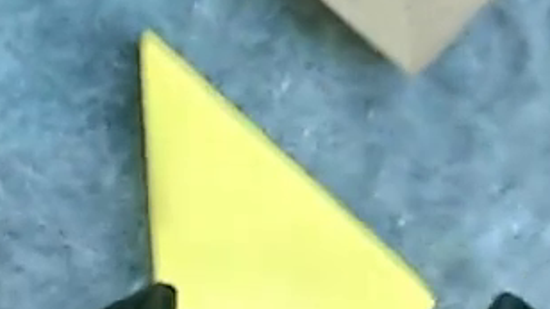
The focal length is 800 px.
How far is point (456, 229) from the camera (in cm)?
14.2
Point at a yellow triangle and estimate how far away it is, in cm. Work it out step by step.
Position in the image: (295, 299)
Edge pixels: (163, 280), (403, 263)
Apparent size = sqrt((403 - 163)^2 + (280 - 263)^2) = 241 px
Physical size ≈ 4.2 cm
Depth = focal length * physical size / apparent size = 800 * 4.2 / 241 = 13.9 cm
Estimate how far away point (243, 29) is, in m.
0.131
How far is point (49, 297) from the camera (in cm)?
14.5
